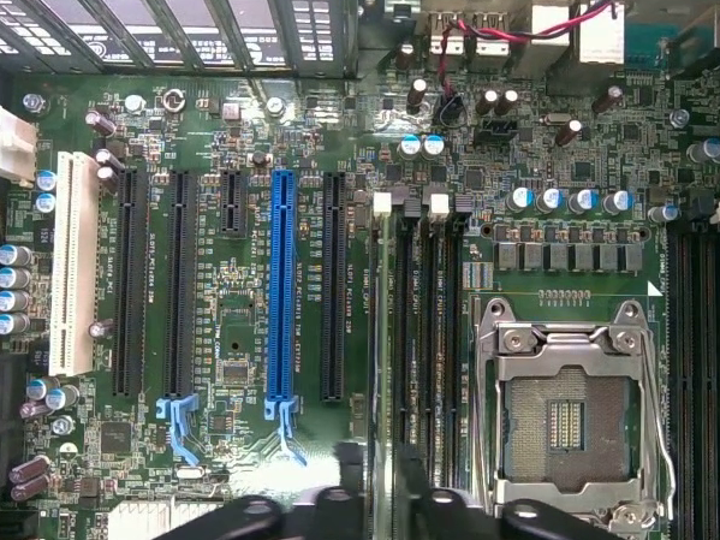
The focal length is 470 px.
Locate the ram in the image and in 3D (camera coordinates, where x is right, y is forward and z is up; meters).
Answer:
(384,315), at (0.010, 0.193, -0.019)

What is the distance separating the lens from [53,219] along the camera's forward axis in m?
0.193

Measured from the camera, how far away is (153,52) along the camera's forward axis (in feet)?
0.607

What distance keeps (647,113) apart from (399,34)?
11.2 cm

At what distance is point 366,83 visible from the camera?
0.664 feet

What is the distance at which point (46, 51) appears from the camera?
0.184 metres

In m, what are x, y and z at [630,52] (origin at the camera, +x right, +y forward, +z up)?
(0.113, 0.199, 0.091)

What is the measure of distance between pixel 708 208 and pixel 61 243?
251 mm

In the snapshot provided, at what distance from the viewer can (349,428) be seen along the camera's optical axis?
19.2 cm

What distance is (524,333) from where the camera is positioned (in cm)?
19.1

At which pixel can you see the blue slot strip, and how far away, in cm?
(281, 296), 19.0 cm

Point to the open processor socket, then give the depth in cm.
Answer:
(570, 409), 19.2 cm

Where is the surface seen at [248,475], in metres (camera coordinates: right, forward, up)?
(-0.045, 0.189, -0.084)

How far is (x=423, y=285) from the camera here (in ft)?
0.640

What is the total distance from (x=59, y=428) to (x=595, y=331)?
22.2 cm

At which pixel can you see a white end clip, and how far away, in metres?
(384,203), 0.179 metres

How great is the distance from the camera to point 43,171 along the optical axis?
0.189 m

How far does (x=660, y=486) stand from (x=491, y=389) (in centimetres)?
8.0
